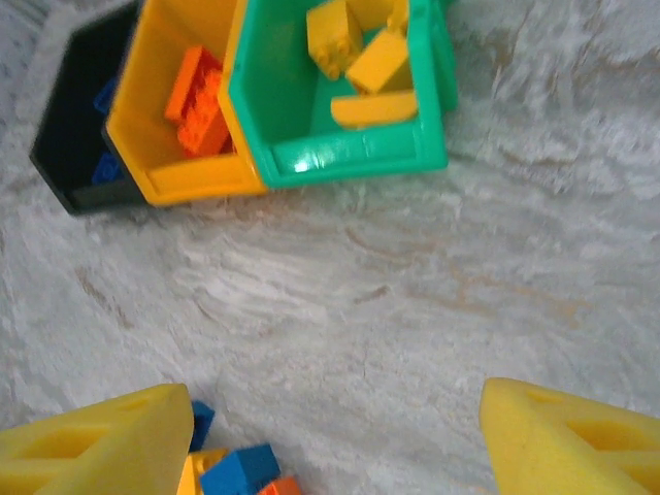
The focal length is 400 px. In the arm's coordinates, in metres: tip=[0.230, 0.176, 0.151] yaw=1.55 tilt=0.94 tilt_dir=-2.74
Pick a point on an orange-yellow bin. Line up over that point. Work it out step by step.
Orange-yellow bin: at (170, 177)
Spot straight below the gripper: (469, 403)
Gap right in the image ≈ -0.187 m
Gap up in the image ≈ 0.165 m
Image right, in the arm's axes = (cos(yaw), sin(yaw)) = (cos(1.55), sin(1.55)) = (0.021, 1.000)
Image up, in the arm's axes = (-sin(yaw), cos(yaw)) = (-1.000, 0.021)
Move = gap right · image right + gap up · image up = -0.187 · (0.021, 1.000) + 0.165 · (-1.000, 0.021) = (-0.169, -0.184) m
New position = tip + move = (0.230, 0.176) + (-0.169, -0.184) = (0.061, -0.008) m
Distance to move = √((-0.169)² + (-0.184)²) = 0.250 m
Lined up before the move (within 0.02 m)? 0.250 ≥ 0.02, so no
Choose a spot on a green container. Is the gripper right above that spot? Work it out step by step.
Green container: at (281, 93)
Spot straight below the gripper: (469, 403)
Gap right in the image ≈ -0.084 m
Gap up in the image ≈ 0.196 m
Image right, in the arm's axes = (cos(yaw), sin(yaw)) = (cos(1.55), sin(1.55)) = (0.021, 1.000)
Image up, in the arm's axes = (-sin(yaw), cos(yaw)) = (-1.000, 0.021)
Move = gap right · image right + gap up · image up = -0.084 · (0.021, 1.000) + 0.196 · (-1.000, 0.021) = (-0.198, -0.080) m
New position = tip + move = (0.230, 0.176) + (-0.198, -0.080) = (0.032, 0.096) m
Distance to move = √((-0.198)² + (-0.080)²) = 0.214 m
Lined up (within 0.02 m)? 0.214 ≥ 0.02, so no
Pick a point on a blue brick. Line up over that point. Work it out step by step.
Blue brick: at (245, 469)
Spot straight below the gripper: (469, 403)
Gap right in the image ≈ -0.118 m
Gap up in the image ≈ -0.031 m
Image right, in the arm's axes = (cos(yaw), sin(yaw)) = (cos(1.55), sin(1.55)) = (0.021, 1.000)
Image up, in the arm's axes = (-sin(yaw), cos(yaw)) = (-1.000, 0.021)
Move = gap right · image right + gap up · image up = -0.118 · (0.021, 1.000) + (-0.031) · (-1.000, 0.021) = (0.029, -0.119) m
New position = tip + move = (0.230, 0.176) + (0.029, -0.119) = (0.259, 0.057) m
Distance to move = √(0.029² + (-0.119)²) = 0.122 m
Lined up before the move (within 0.02 m)? 0.122 ≥ 0.02, so no
